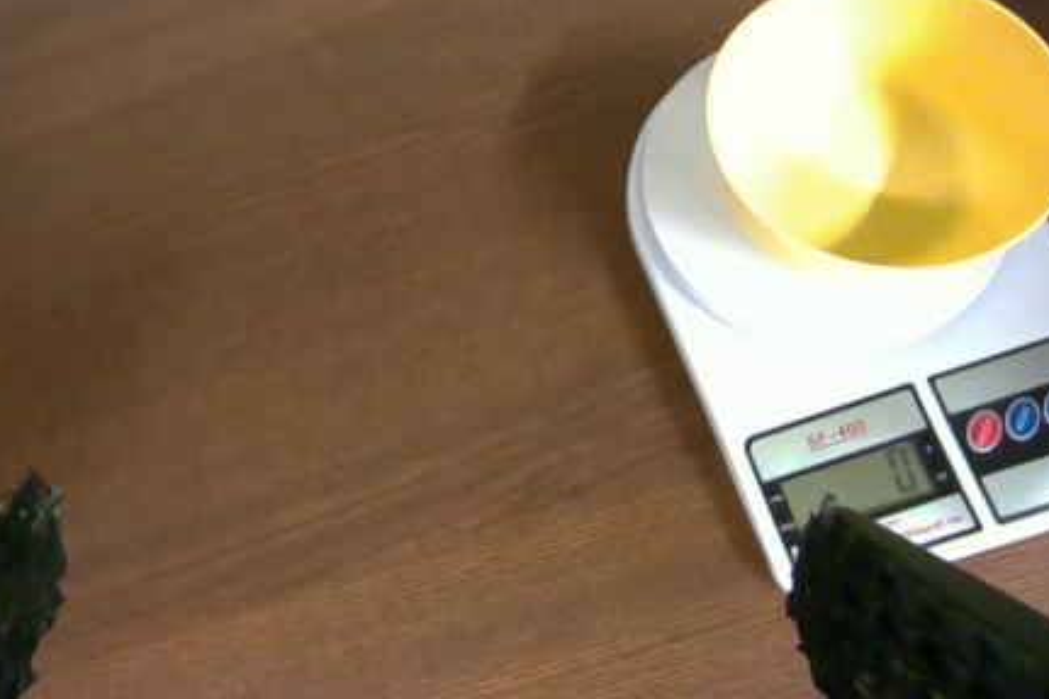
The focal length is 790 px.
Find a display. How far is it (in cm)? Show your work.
Position in the image: (882, 478)
Endpoints: (789, 507), (921, 465)
Apparent size = sqrt((921 - 789)^2 + (507 - 465)^2) = 139 px
Real size: about 5.1 cm
Depth = focal length * real size / apparent size = 790 * 5.1 / 139 = 29.0 cm
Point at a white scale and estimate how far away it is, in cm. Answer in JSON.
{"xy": [957, 405], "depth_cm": 29.4}
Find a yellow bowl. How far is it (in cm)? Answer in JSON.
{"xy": [892, 105], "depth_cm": 31.7}
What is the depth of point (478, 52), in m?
0.41
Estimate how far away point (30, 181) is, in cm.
43.5
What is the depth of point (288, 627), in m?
0.33
